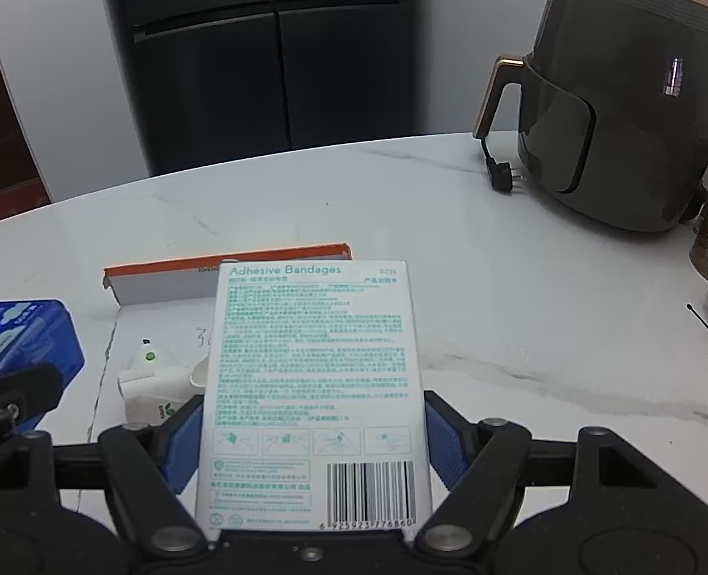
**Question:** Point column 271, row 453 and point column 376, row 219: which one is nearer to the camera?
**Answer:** Point column 271, row 453.

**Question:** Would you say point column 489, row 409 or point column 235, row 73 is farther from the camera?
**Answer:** Point column 235, row 73.

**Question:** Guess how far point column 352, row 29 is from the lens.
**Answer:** Approx. 121.2 centimetres.

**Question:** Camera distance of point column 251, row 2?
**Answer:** Approx. 108.8 centimetres.

